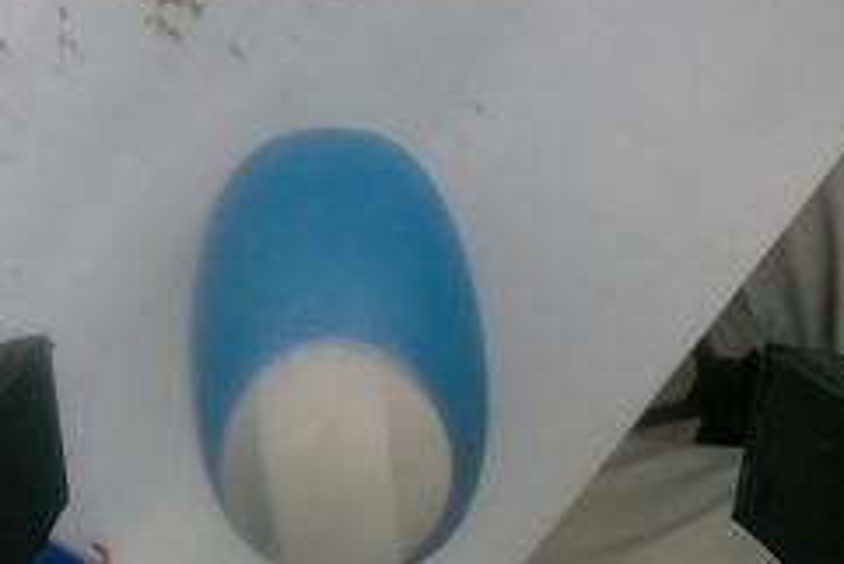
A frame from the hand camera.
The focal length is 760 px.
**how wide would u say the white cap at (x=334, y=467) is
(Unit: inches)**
About 1.3 in, judging by the image.

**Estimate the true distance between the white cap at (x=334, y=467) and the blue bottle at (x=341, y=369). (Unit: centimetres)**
The distance is about 1.4 cm.

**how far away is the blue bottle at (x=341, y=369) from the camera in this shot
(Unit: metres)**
It's 0.106 m away.

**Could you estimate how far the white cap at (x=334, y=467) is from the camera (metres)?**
That's 0.099 m.

